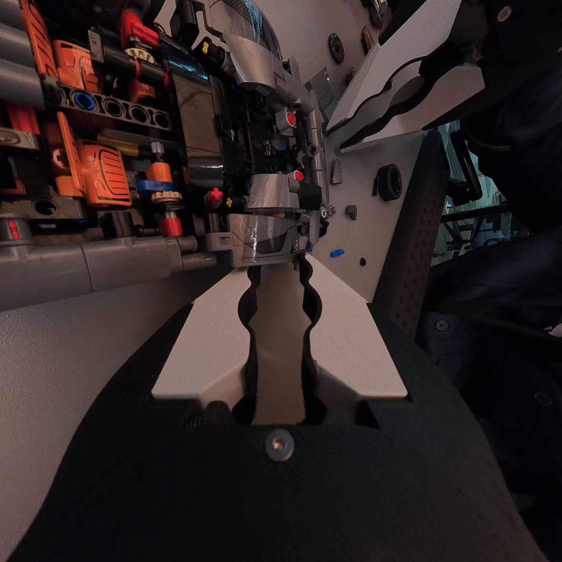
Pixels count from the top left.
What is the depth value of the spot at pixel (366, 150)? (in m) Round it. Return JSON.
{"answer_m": 0.27}
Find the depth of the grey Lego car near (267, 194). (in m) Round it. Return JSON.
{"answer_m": 0.11}
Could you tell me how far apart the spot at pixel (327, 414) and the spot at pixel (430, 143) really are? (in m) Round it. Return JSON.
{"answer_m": 0.48}
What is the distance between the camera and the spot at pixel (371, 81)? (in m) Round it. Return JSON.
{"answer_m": 0.17}
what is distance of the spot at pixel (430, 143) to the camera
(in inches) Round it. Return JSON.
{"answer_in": 15}
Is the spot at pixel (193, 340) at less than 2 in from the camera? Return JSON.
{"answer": false}
